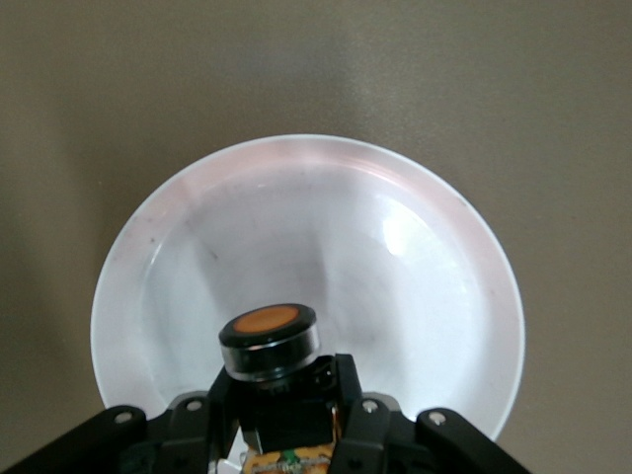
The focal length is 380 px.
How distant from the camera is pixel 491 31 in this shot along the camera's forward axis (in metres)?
0.16

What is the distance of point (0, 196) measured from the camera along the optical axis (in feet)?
0.56

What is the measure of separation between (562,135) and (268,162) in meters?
0.13

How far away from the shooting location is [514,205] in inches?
6.66

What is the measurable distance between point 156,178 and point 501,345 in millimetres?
170

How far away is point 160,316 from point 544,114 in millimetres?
192

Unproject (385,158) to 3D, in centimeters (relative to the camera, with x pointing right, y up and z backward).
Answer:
(2.7, 3.2, -15.2)

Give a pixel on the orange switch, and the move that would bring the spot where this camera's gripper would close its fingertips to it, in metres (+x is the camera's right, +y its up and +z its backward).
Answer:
[269, 341], offset (-0.005, 0.027, 0.041)

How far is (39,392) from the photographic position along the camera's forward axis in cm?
18.9

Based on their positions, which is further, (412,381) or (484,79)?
(412,381)

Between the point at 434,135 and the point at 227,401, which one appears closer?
the point at 227,401

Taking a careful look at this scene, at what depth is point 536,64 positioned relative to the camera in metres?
0.16

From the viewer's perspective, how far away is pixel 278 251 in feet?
0.56

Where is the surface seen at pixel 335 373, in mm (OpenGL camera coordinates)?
(6, -50, -142)

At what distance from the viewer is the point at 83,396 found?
0.19 m

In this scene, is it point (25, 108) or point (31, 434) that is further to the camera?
point (31, 434)

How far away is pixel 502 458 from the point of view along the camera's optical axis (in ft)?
0.31

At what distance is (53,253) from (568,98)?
0.24 metres

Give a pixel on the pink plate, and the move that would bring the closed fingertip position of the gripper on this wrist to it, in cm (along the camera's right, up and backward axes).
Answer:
[395,257], offset (4.5, 5.2, -0.5)
